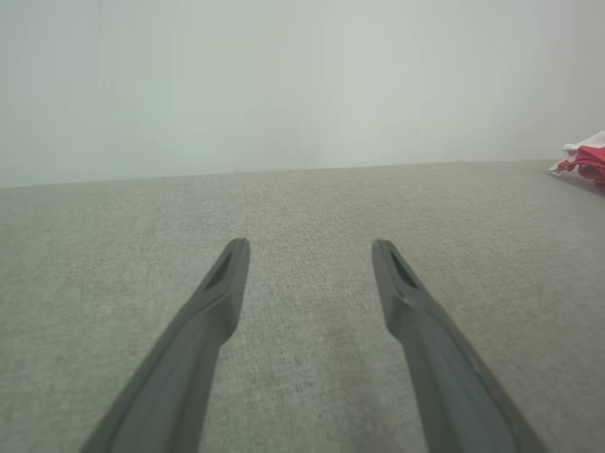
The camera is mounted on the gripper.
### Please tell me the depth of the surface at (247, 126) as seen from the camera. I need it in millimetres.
444

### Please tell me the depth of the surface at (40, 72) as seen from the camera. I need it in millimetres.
336

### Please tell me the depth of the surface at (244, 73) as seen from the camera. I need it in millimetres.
409

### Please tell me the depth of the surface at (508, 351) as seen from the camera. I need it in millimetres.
127

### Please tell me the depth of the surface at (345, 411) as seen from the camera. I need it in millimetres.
100

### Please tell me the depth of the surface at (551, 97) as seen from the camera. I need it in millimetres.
605

